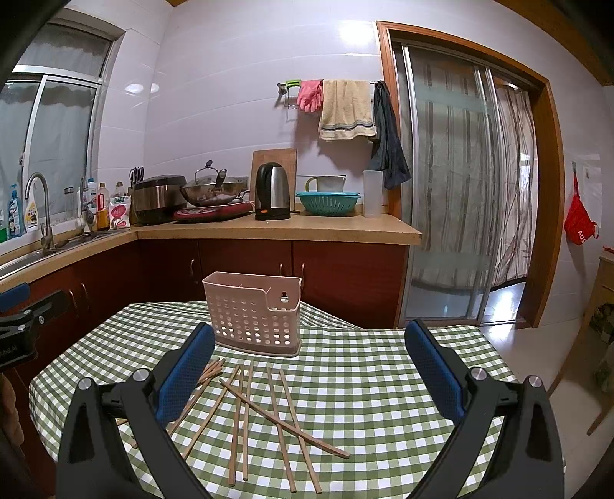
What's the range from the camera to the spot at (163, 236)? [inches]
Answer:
32 in from the camera.
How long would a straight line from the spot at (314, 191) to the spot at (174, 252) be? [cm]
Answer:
68 cm or so.
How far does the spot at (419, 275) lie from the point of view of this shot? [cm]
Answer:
It's roughly 153 cm from the lens.
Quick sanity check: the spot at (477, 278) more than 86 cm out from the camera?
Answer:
yes
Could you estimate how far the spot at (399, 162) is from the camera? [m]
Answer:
The depth is 1.05 m.
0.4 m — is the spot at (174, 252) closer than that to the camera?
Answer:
no
